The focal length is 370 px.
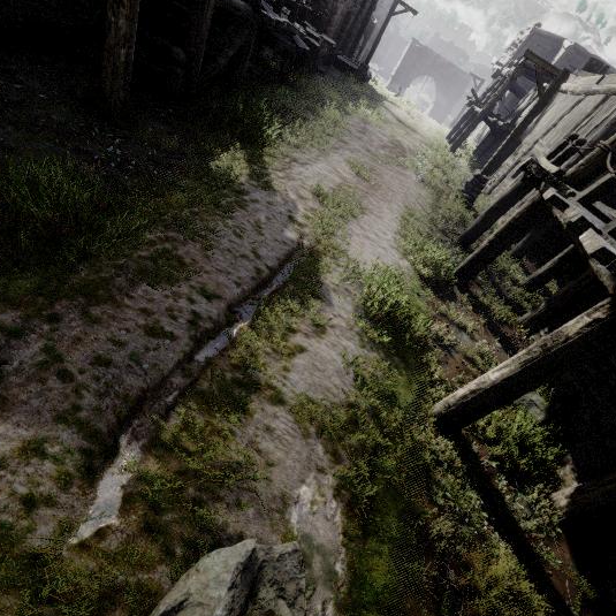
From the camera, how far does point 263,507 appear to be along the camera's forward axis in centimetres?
309

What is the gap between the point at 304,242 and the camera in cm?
655

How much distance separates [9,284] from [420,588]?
4830mm

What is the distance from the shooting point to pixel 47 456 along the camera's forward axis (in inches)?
106

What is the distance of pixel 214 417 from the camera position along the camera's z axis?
349cm

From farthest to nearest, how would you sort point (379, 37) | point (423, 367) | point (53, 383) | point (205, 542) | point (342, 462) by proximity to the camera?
point (379, 37) > point (423, 367) > point (342, 462) > point (53, 383) > point (205, 542)

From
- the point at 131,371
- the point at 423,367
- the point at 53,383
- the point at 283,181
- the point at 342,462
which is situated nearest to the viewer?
the point at 53,383

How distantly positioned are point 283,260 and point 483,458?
408 centimetres

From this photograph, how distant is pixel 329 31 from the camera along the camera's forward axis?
16869 mm

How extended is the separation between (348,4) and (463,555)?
24.1m

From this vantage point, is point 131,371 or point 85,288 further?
point 85,288

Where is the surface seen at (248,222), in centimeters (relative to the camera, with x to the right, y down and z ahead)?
(-98, -140, 609)

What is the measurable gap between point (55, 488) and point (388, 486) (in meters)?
2.90

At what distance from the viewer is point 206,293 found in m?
4.59

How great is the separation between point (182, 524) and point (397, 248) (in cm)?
673

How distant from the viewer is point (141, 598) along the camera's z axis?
7.82 ft

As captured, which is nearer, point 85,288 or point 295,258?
point 85,288

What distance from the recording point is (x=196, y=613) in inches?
87.7

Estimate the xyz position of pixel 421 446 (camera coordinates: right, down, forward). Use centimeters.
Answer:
(146, 177, 467)

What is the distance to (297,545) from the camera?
289 cm

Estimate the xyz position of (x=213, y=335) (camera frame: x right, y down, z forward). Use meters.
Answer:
(-1.07, 0.31, 4.19)

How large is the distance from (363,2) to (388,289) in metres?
26.9

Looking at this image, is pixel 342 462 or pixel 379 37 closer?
pixel 342 462
